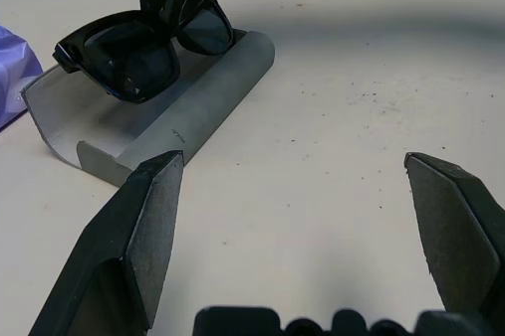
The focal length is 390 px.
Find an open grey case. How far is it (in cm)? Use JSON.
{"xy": [179, 105], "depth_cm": 24.0}
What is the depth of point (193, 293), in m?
0.173
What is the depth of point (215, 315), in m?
0.059
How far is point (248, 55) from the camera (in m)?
0.281
